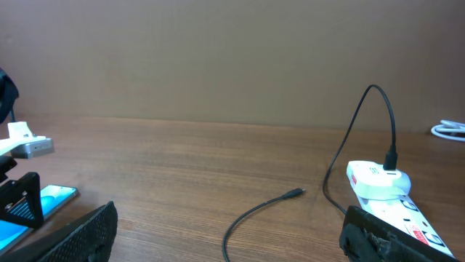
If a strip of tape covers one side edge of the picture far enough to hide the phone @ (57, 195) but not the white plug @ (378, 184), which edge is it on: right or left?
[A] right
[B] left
[B]
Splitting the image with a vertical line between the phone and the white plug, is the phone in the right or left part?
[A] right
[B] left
[B]
